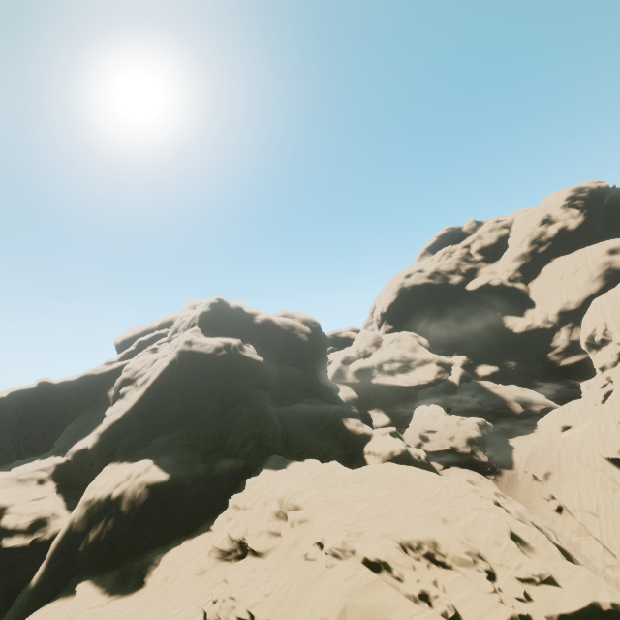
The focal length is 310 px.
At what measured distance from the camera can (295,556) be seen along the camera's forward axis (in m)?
20.6

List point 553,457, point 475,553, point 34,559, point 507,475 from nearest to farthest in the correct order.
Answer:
1. point 475,553
2. point 34,559
3. point 553,457
4. point 507,475

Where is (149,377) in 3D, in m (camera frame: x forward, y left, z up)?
(46.00, 23.79, -9.99)

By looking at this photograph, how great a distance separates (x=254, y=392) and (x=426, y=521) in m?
30.9

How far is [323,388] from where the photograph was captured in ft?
214

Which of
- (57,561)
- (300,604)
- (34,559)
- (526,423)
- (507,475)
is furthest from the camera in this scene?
(526,423)

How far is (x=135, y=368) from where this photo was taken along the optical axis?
5050 centimetres

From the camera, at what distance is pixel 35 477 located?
3541 cm

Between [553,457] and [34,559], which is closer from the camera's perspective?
[34,559]

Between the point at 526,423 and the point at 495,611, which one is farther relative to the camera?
the point at 526,423

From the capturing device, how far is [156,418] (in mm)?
43062

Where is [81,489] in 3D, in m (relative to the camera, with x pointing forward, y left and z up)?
(37.53, 27.62, -21.76)

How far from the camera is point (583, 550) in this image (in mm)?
34188

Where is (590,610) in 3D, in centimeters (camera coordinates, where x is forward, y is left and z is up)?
(1852, -1675, -1797)

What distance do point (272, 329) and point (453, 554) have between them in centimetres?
5234

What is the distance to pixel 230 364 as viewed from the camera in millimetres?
48062

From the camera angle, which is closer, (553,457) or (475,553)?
(475,553)

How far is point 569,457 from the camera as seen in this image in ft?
140

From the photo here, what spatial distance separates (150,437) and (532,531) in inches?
1663

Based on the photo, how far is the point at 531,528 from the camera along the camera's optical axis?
26.2 metres

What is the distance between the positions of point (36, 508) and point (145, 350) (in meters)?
29.0

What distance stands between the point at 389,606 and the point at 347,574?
8.21 ft

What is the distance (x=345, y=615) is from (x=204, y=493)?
2410cm
